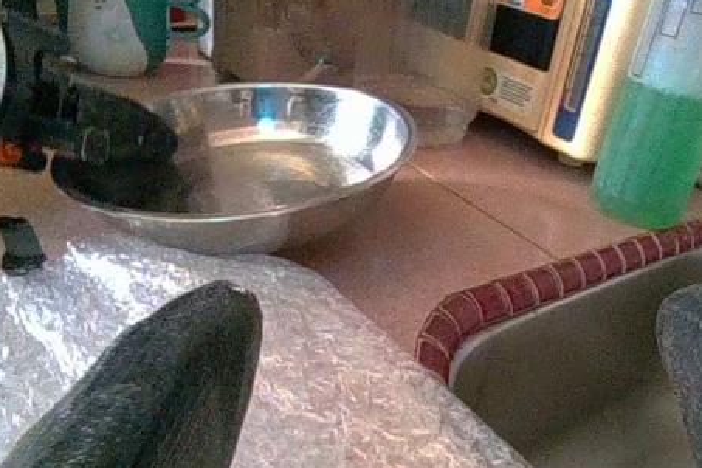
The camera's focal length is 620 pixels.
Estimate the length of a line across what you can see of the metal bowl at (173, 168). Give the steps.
True span ~ 14.3 cm
Opposite edges: (51, 168), (399, 168)
Span in pixels = 399 - 51 = 348 px
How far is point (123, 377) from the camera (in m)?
0.066
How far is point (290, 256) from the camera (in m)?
0.280
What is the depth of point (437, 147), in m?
0.436
